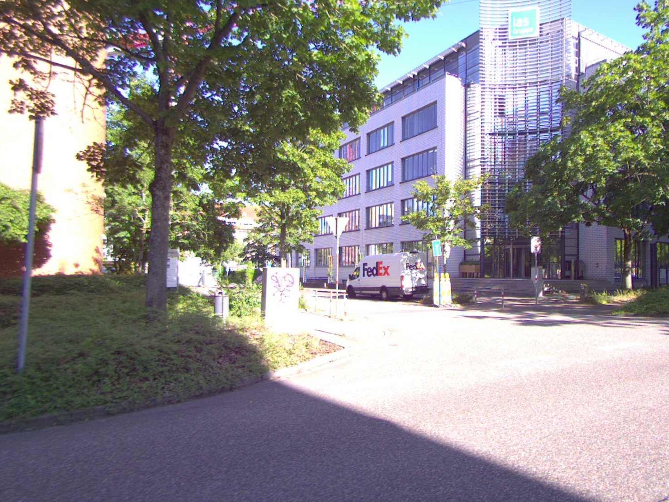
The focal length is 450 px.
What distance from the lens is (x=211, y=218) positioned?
25.6 metres

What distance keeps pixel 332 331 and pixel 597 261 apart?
2820 centimetres

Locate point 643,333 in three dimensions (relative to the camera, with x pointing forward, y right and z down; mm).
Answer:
(9977, 7045, 1820)

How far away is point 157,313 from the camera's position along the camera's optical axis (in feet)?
25.6

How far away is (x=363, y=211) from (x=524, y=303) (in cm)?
2570

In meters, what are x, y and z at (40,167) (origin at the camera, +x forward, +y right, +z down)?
(19.46, -12.63, -3.44)

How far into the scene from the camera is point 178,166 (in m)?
12.3

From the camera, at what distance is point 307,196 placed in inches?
792

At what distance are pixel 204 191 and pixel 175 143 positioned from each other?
13.1 meters

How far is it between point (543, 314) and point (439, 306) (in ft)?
14.3

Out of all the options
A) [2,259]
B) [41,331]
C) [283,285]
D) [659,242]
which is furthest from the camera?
[659,242]

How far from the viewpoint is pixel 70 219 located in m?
20.1

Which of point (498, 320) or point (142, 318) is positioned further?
point (498, 320)

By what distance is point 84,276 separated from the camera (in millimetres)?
15501

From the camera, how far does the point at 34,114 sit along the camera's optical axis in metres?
4.91

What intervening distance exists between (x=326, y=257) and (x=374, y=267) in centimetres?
1552

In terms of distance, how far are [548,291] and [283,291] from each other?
19.9m

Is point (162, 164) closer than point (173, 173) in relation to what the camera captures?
Yes

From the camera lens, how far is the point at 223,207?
84.9 ft

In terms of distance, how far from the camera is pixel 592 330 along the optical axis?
10544 mm

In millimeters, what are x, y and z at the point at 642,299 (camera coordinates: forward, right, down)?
(16816, 11844, 1770)

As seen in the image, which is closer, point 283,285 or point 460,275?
point 283,285

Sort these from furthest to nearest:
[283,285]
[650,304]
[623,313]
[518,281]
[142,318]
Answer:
[518,281]
[650,304]
[623,313]
[283,285]
[142,318]
